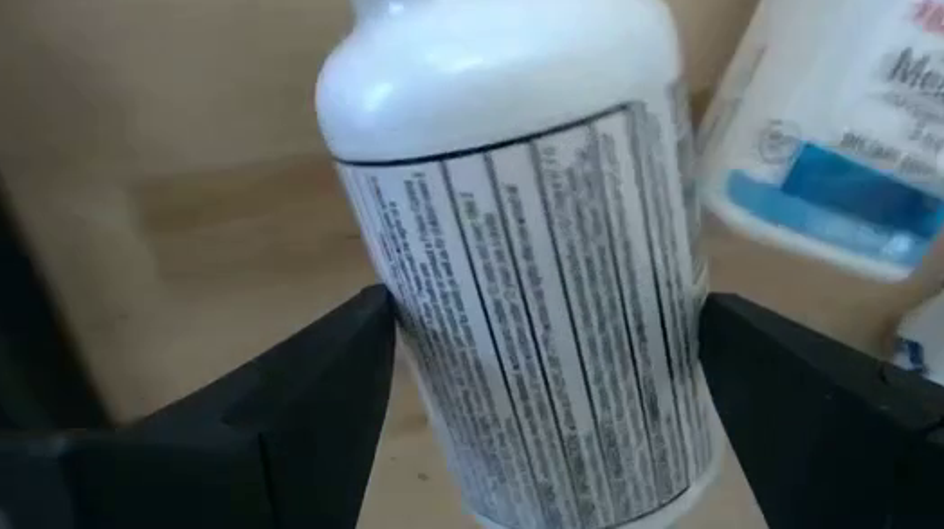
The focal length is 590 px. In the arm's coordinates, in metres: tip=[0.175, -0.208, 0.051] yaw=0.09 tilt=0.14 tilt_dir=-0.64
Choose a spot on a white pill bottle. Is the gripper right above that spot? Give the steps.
White pill bottle: at (517, 224)
Going straight down, the gripper lands at: (548, 312)
Error right in the image: about -0.009 m
Error up in the image: about 0.026 m
Image right, in the arm's axes = (cos(yaw), sin(yaw)) = (cos(0.09), sin(0.09)) = (0.996, 0.090)
Image up, in the arm's axes = (-sin(yaw), cos(yaw)) = (-0.090, 0.996)
Move = error right * image right + error up * image up = -0.009 * (0.996, 0.090) + 0.026 * (-0.090, 0.996) = (-0.011, 0.025) m
Target = tip + move = (0.175, -0.208) + (-0.011, 0.025) = (0.164, -0.183) m
Length of the move = sqrt((-0.011)^2 + 0.025^2) = 0.027 m
Lined up (within 0.02 m)? 0.027 >= 0.02, so no
